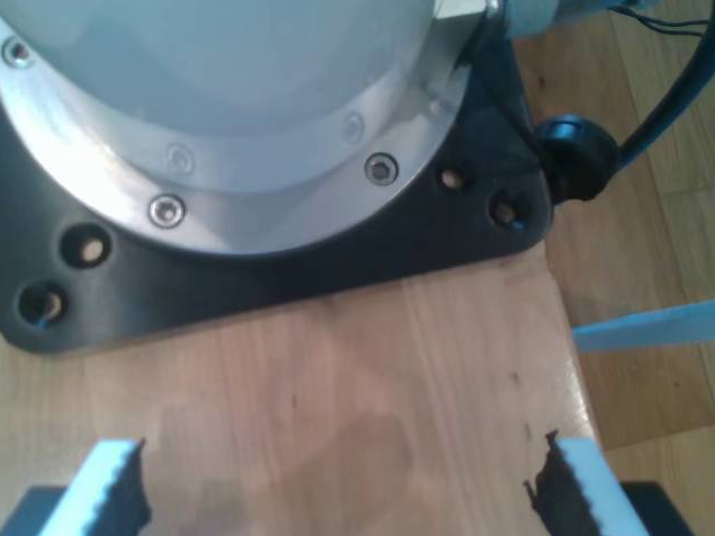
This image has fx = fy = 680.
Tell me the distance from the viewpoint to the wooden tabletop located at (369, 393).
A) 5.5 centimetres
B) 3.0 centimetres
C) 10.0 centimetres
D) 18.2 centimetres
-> D)
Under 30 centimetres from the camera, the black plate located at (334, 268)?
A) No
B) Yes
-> B)
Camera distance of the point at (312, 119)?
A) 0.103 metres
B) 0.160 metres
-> A)
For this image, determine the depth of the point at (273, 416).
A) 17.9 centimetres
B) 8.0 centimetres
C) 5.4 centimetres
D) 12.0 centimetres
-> A)
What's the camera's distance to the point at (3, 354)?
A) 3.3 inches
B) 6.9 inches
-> B)
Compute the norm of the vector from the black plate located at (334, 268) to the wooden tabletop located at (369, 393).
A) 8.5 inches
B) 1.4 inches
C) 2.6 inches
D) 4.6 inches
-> B)
